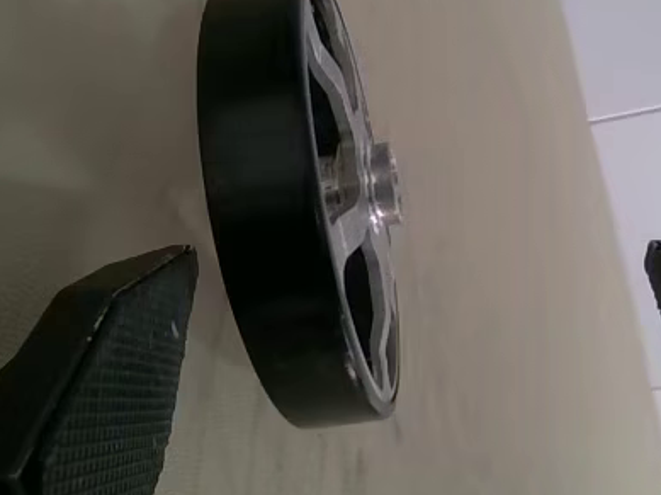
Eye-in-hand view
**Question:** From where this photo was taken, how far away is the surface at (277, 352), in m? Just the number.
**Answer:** 0.103

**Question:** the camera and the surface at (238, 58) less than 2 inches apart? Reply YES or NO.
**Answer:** NO

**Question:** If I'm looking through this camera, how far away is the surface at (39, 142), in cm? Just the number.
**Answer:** 10.5

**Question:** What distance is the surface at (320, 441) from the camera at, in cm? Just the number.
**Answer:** 16.7

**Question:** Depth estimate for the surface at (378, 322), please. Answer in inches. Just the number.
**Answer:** 5.0

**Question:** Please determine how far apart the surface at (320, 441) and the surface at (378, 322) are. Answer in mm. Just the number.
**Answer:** 54

